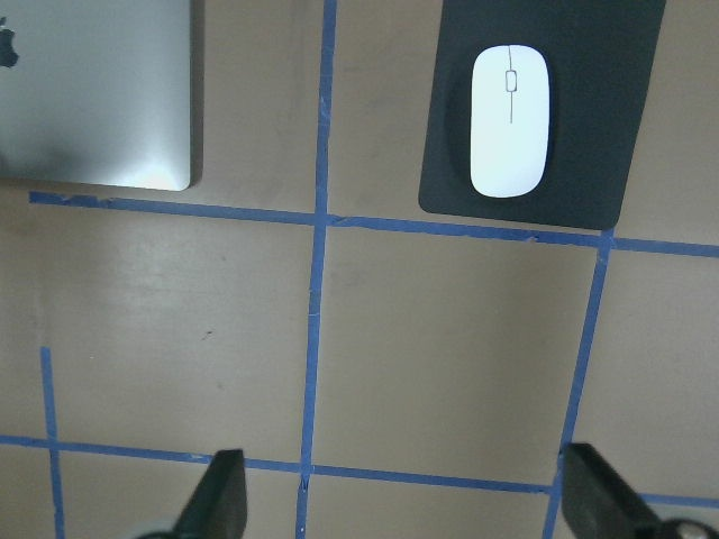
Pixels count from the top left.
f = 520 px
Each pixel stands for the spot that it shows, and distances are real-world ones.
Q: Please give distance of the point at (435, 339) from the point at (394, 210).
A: roughly 121 mm
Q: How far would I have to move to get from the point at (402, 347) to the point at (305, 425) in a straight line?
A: roughly 120 mm
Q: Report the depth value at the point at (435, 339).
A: roughly 461 mm
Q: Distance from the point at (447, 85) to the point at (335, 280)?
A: roughly 183 mm
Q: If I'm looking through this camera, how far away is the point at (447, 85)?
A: roughly 407 mm
